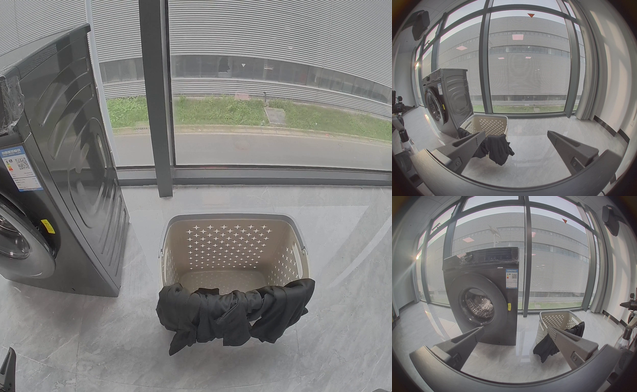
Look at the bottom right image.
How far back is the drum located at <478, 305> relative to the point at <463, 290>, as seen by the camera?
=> Depth difference is 11 cm.
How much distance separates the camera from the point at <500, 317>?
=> The camera is 42 cm from the point at <500, 317>.
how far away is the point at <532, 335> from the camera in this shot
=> Its depth is about 71 cm.
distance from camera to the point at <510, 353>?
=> Depth: 50 cm.
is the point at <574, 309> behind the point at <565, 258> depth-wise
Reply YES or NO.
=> YES
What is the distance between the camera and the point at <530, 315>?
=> 112 cm from the camera.
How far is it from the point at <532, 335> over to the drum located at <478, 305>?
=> Approximately 68 cm.
